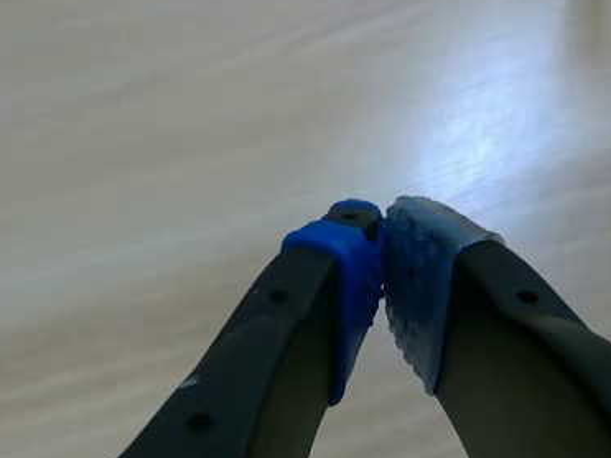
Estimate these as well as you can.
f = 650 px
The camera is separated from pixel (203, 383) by 79 mm.
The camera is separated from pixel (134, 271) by 209 mm.
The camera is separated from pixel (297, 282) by 101 mm.
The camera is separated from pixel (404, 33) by 252 mm.
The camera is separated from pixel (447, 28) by 253 mm.
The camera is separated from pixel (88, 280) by 207 mm.
